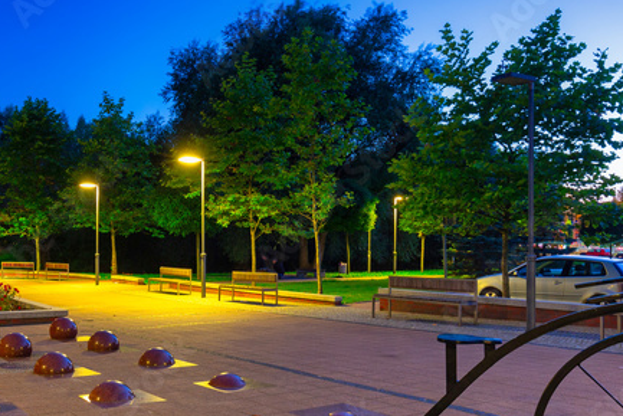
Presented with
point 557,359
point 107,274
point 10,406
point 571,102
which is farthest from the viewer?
point 107,274

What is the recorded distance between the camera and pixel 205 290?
24.4 meters

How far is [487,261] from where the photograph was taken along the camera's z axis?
1638 inches

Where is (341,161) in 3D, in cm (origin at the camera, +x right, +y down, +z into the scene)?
(101, -176, 2821)

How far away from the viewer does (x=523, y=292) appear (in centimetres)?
2182

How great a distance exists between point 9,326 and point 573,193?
51.7ft

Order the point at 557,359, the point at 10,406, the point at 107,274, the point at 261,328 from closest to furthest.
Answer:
the point at 10,406 → the point at 557,359 → the point at 261,328 → the point at 107,274

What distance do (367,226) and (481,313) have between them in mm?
23137

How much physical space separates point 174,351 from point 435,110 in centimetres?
1339

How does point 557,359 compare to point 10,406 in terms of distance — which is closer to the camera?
point 10,406

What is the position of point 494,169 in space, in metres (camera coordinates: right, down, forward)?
(4.93, -1.05, 21.12)

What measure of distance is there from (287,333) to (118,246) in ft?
112

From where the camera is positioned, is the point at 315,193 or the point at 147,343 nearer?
the point at 147,343

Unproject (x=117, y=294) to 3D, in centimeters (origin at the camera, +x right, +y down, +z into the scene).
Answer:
(-742, 330, 2589)

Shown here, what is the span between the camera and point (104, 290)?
28.1 metres

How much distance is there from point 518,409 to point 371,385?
2040 mm

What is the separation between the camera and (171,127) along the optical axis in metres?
45.8

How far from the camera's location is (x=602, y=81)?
2164cm

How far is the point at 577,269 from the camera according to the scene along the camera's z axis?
20805mm

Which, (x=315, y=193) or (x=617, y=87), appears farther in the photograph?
(x=315, y=193)

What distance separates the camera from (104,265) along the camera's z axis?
4813cm

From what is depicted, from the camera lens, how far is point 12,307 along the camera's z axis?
54.6 ft

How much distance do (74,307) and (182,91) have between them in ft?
88.6
